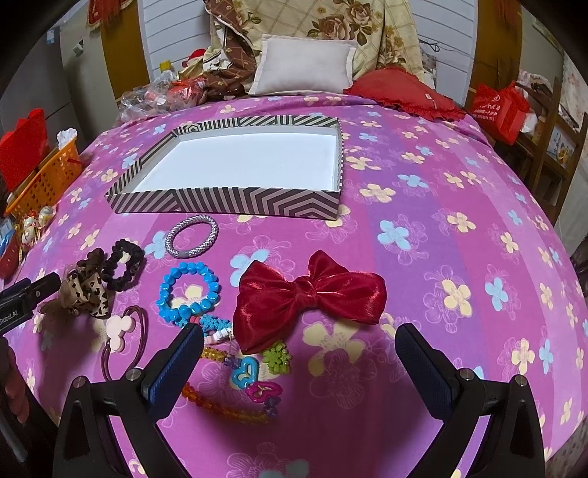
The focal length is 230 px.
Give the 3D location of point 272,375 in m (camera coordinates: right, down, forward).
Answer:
(-0.016, 0.080, 0.145)

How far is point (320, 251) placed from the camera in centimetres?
19.1

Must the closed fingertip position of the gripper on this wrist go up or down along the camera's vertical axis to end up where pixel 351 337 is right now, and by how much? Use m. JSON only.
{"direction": "down", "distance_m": 0.021}

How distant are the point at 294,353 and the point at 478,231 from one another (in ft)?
0.880

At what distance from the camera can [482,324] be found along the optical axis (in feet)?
0.499

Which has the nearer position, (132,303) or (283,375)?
(283,375)

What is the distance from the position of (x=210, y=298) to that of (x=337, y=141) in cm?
31.2

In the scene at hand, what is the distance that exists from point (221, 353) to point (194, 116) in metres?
0.660

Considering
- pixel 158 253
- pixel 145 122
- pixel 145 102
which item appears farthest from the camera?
pixel 145 102

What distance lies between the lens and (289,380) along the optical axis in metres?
0.142

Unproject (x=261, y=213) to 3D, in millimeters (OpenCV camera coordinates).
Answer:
(-37, -51, 235)

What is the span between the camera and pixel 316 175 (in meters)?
0.280

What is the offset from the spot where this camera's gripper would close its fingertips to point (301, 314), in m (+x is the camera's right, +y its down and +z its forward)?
(0.003, 0.005, 0.043)

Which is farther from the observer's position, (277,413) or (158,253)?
(158,253)

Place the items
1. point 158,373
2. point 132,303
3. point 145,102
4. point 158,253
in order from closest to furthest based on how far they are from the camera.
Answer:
point 158,373
point 132,303
point 158,253
point 145,102

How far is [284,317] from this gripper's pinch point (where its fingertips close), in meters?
0.022

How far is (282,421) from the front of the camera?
124 mm

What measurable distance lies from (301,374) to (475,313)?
0.552 ft

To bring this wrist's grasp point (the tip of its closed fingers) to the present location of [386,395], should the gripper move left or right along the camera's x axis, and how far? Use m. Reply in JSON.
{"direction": "right", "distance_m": 0.063}

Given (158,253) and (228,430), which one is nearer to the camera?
(228,430)

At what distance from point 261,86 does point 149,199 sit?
0.784 metres

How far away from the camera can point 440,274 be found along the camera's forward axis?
0.187 meters

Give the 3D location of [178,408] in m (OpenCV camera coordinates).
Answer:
(-0.088, 0.110, 0.126)

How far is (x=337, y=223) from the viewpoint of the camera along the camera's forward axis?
0.753 ft

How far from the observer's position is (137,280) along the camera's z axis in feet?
0.636

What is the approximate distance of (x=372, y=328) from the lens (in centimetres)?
16.2

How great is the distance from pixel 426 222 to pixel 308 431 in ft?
0.785
